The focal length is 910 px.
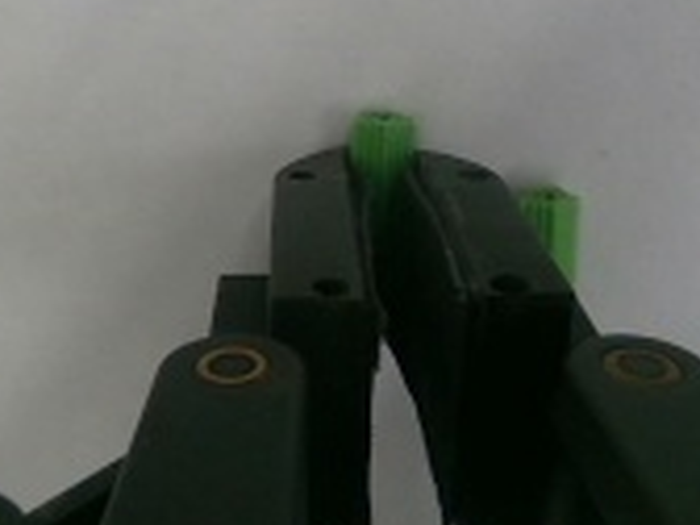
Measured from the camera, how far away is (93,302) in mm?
109

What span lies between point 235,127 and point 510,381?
4.6 centimetres

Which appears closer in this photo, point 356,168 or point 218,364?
point 218,364

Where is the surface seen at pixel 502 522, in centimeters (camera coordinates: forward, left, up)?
(8.3, -1.3, -2.3)

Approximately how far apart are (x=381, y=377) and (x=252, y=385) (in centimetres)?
3.5

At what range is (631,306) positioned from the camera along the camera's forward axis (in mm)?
116

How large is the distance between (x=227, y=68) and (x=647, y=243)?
55 mm

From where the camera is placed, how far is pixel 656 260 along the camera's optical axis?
11.4cm

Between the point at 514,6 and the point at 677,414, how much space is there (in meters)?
0.05

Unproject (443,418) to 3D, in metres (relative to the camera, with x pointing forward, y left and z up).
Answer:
(0.081, -0.008, -0.014)

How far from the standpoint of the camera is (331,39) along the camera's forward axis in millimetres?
101

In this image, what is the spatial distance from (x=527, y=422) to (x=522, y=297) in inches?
0.47

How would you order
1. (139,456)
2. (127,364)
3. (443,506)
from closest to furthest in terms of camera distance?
1. (139,456)
2. (443,506)
3. (127,364)

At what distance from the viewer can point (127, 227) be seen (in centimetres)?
10.6

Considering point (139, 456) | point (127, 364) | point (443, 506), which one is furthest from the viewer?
point (127, 364)

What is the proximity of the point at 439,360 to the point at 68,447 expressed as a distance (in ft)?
0.19

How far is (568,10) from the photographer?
0.337 feet

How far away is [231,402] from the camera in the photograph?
0.221ft

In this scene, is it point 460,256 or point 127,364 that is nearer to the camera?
point 460,256

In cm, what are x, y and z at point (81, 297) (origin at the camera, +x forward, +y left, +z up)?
(10.9, 3.3, -0.4)

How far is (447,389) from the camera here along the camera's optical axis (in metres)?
0.08

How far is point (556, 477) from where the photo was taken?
8.0 cm

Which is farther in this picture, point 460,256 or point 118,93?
point 118,93
